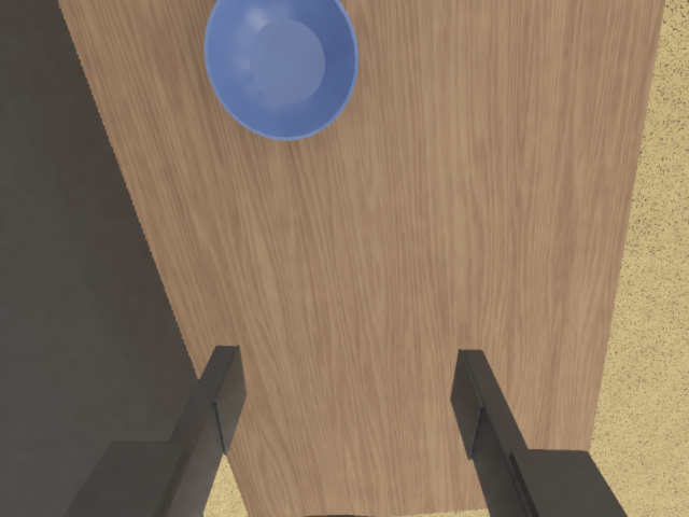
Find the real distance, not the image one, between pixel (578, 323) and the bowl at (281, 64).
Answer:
46.2 centimetres
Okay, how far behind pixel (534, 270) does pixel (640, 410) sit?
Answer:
Close to 112.7 centimetres.
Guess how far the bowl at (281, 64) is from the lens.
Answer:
It's 36.8 centimetres away.
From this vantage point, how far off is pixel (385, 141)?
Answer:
40.0 centimetres from the camera.
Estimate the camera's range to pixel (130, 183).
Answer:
41.9 centimetres, roughly.
